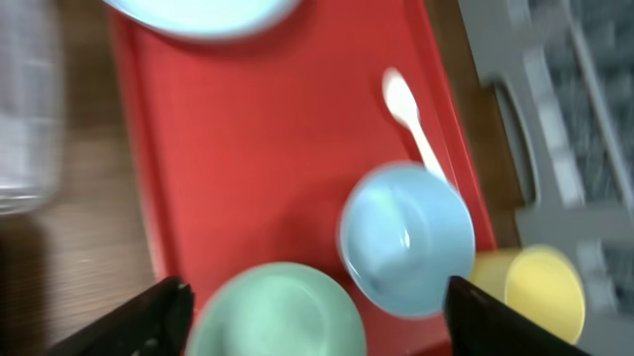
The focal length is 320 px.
The correct sideways move for the gripper to avoid the red serving tray located at [263, 125] is to the right.
direction to move the white spoon located at [399, 99] to reach the red serving tray located at [263, 125], left or right: left
